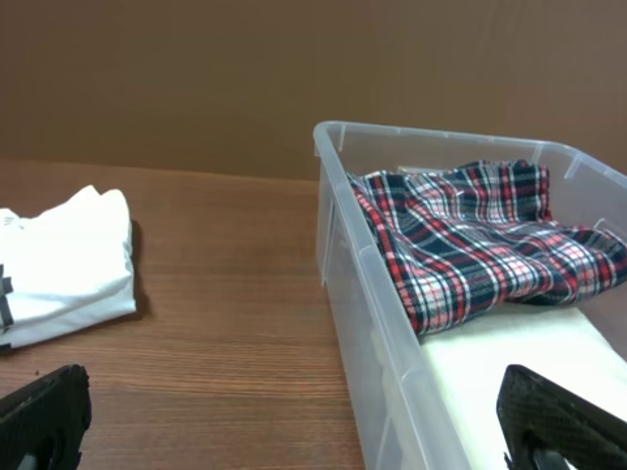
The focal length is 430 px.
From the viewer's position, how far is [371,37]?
50.9cm

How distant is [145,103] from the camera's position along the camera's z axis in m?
0.52

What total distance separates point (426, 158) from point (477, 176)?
0.186 feet

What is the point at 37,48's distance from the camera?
0.48 meters

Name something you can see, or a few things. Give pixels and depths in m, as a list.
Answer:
- container [365, 261]: 0.209 m
- plaid cloth [480, 235]: 0.336 m

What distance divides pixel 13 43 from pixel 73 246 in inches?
12.07

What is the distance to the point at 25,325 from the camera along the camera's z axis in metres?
0.28

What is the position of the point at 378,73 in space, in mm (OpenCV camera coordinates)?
(81, -202, 534)

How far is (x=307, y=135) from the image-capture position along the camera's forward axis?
570 mm

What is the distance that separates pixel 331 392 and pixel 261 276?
5.54 inches

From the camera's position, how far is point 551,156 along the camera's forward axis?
0.44 m

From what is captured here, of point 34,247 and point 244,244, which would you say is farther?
point 244,244

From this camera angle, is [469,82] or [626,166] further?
[626,166]

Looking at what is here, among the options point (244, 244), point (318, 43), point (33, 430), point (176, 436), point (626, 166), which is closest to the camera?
point (33, 430)

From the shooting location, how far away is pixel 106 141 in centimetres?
54.6

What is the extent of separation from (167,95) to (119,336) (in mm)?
327

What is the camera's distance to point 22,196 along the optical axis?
467mm

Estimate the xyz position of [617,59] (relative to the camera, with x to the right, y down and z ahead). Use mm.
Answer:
(391, -226, 556)
